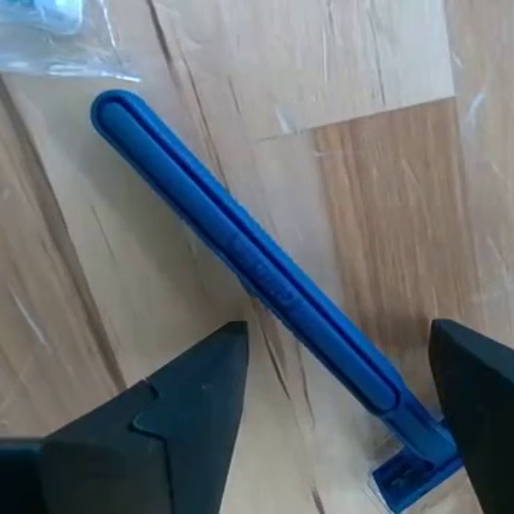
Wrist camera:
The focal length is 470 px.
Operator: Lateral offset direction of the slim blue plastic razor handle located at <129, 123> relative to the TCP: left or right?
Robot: left
